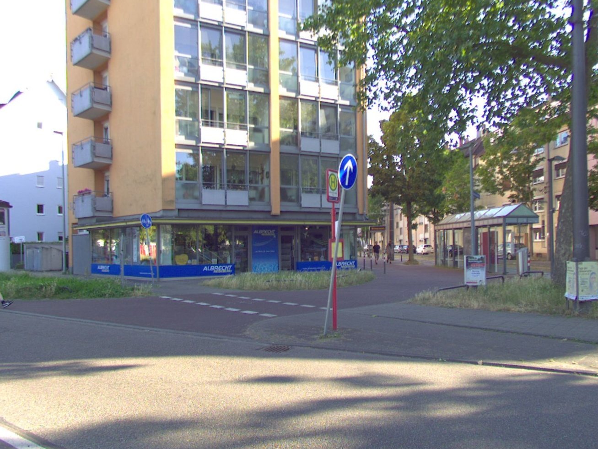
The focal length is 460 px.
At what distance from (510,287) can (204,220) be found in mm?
12434

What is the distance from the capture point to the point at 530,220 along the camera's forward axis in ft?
67.9

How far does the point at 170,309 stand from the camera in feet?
39.6

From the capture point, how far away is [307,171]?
81.0 feet

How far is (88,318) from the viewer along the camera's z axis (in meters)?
10.6

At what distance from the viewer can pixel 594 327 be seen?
341 inches

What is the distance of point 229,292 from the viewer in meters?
16.5

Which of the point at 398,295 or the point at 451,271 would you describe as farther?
the point at 451,271

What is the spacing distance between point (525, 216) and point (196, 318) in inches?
639

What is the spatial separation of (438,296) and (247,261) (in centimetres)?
1506

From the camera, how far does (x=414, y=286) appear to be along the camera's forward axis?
57.1 feet

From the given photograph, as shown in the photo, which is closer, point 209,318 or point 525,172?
point 209,318

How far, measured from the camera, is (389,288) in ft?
56.3

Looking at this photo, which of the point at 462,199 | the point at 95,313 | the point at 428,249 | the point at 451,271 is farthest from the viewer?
the point at 428,249

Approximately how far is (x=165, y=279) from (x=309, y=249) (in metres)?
11.9

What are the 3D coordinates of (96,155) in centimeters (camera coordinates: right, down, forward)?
(-1047, -346, 2342)

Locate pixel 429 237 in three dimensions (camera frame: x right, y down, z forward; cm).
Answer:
(2095, 202, 7402)

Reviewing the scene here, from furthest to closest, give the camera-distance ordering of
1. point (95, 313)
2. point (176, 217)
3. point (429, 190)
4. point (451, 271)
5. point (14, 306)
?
point (429, 190) → point (451, 271) → point (176, 217) → point (14, 306) → point (95, 313)

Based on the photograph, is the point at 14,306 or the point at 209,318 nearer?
the point at 209,318

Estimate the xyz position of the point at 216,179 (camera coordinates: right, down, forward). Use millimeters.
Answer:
(-4027, -2114, 22244)

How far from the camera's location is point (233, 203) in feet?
69.0

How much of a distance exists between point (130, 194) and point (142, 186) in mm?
1208

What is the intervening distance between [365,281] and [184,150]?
32.1 ft
